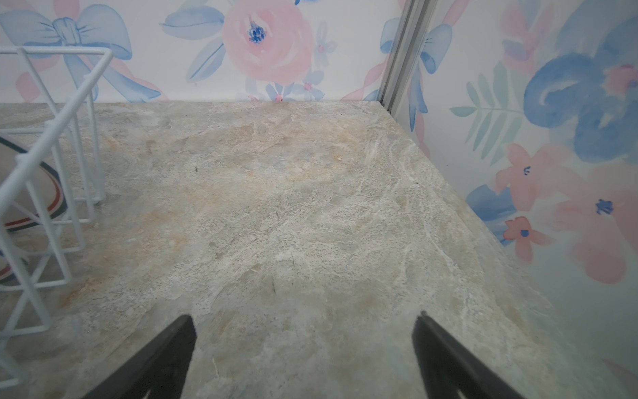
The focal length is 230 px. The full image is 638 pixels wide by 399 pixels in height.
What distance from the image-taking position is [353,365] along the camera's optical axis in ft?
0.50

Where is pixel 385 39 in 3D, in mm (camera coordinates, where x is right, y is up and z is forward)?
(117, 267, 415)

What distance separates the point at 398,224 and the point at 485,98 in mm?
210

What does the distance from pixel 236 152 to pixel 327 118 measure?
162mm

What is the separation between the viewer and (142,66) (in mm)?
335

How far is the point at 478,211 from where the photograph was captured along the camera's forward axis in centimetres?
33.4

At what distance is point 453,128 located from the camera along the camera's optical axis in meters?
0.36

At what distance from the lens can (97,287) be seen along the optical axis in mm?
159

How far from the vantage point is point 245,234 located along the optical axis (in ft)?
0.68

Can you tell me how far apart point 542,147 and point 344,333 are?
27.8 cm

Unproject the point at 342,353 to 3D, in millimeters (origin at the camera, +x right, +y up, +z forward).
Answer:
(15, -98, 157)

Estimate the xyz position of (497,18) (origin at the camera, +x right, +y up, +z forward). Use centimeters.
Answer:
(21.4, 20.4, 28.9)

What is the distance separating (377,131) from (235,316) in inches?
12.25

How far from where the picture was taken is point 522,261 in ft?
0.95

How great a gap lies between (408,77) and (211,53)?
0.35 metres

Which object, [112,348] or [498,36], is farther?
[498,36]

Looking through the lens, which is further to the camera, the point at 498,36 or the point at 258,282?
the point at 498,36

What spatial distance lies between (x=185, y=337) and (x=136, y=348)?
9.7cm

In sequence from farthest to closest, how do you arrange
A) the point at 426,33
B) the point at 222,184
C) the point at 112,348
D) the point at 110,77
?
the point at 426,33 → the point at 110,77 → the point at 222,184 → the point at 112,348

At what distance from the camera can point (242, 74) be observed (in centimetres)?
38.3

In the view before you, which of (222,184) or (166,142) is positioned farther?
(166,142)

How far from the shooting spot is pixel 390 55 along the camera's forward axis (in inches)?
17.12

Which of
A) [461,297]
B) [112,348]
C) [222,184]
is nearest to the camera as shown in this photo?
[112,348]
